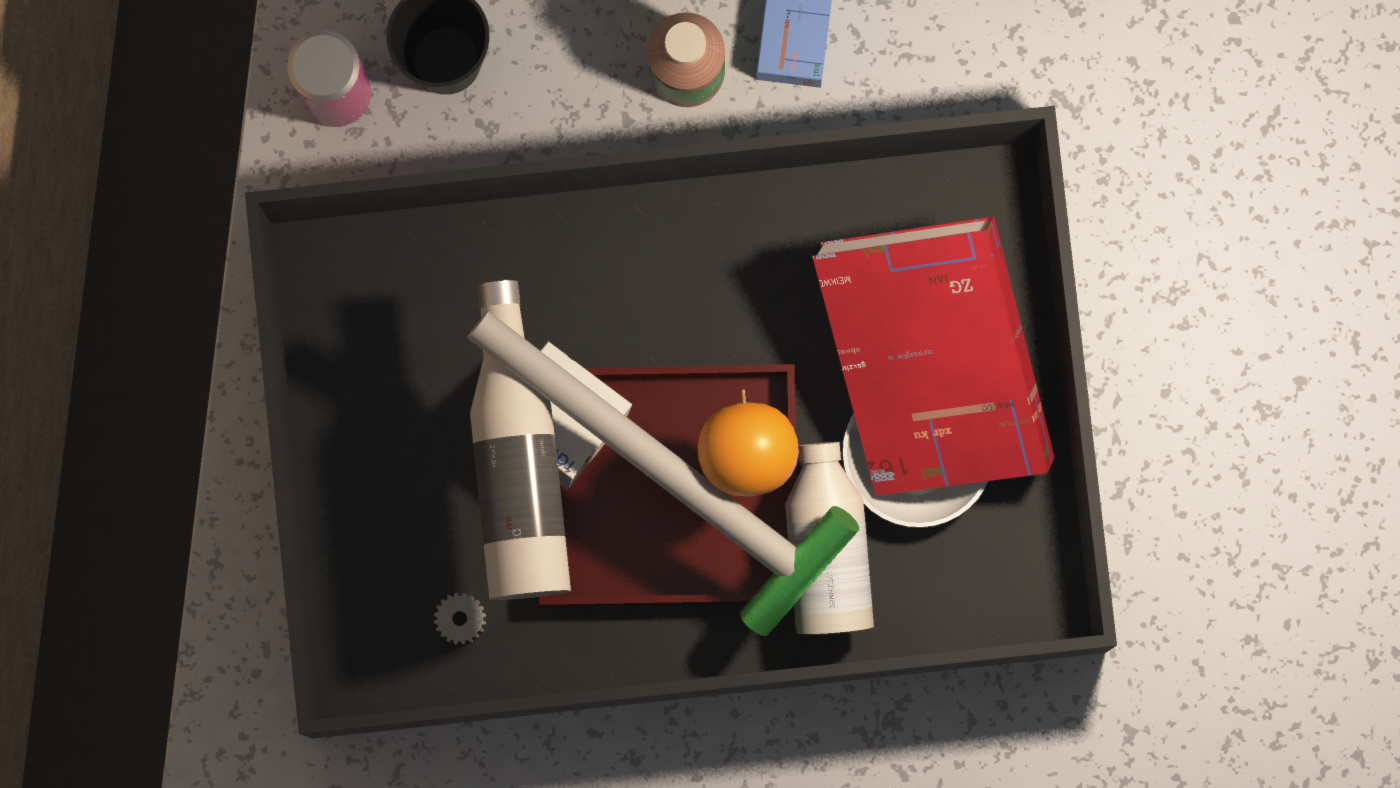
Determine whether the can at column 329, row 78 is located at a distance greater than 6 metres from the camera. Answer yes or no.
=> No.
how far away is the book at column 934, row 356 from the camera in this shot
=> ~3.81 metres.
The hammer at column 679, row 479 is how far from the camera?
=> ~3.79 metres.
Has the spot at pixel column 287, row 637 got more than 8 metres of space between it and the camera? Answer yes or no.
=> No.
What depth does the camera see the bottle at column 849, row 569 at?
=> ~3.82 metres.
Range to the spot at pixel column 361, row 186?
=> ~3.81 metres.
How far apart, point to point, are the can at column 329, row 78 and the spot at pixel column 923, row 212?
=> ~0.47 metres.
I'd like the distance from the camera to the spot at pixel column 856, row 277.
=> ~3.80 metres.
